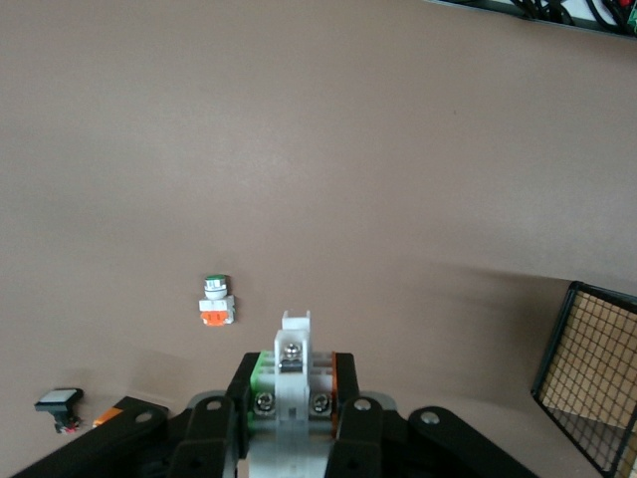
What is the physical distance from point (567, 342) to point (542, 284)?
0.074 meters

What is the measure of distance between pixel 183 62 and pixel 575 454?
71.6 centimetres

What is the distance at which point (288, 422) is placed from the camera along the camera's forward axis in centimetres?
12.9

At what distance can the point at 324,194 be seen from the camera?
1.613ft

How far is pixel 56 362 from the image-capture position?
0.564 meters

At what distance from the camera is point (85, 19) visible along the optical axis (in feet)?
1.631

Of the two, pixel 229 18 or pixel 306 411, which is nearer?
pixel 306 411

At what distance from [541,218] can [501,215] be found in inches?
1.90

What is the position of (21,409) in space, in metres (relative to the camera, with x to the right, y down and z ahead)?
(-0.454, 0.252, 0.580)

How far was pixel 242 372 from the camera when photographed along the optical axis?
14.2 centimetres

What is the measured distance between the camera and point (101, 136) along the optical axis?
1.687 ft

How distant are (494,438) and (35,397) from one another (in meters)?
0.663

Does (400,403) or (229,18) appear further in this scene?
(400,403)

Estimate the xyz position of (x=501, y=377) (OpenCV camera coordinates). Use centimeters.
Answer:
(23.2, 17.4, 49.5)

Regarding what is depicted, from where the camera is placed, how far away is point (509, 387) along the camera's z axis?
19.50 inches

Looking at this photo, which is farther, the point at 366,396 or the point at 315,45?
the point at 315,45

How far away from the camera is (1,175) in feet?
1.760

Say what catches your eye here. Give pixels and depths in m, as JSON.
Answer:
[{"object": "green-topped switch block", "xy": [214, 302], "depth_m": 0.497}, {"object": "red button", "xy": [295, 363], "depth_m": 0.136}]
